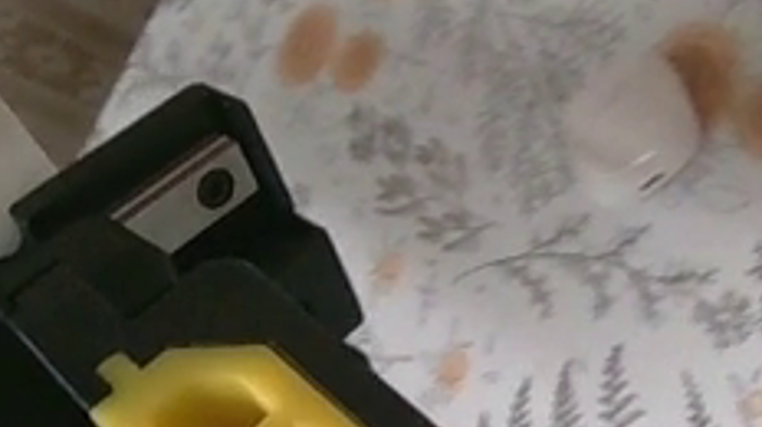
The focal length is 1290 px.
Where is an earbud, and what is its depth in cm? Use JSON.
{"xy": [632, 129], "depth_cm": 41.0}
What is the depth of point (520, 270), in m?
0.451
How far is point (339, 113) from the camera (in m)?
0.547
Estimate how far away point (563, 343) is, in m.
0.428
